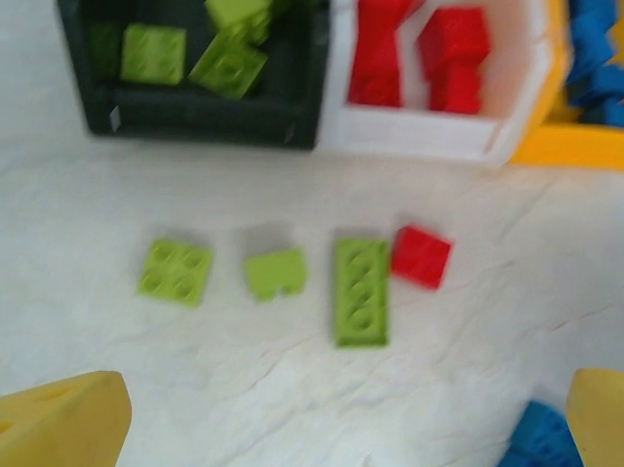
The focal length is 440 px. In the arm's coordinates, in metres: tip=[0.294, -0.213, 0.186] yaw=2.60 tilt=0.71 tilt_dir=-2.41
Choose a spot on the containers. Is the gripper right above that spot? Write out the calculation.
Containers: pixel (406, 137)
Where the gripper would land: (275, 351)
Error right in the picture: about 0.069 m
Error up in the picture: about 0.121 m
Picture right, in the arm's axes = (cos(yaw), sin(yaw)) = (cos(2.60), sin(2.60)) = (-0.857, 0.516)
Picture up, in the arm's axes = (-sin(yaw), cos(yaw)) = (-0.516, -0.857)
Move = error right * picture right + error up * picture up = 0.069 * (-0.857, 0.516) + 0.121 * (-0.516, -0.857) = (-0.122, -0.068) m
Target = tip + move = (0.294, -0.213) + (-0.122, -0.068) = (0.172, -0.281) m
Length of the move = sqrt((-0.122)^2 + (-0.068)^2) = 0.140 m
Lined up (within 0.02 m)? 0.140 >= 0.02, so no
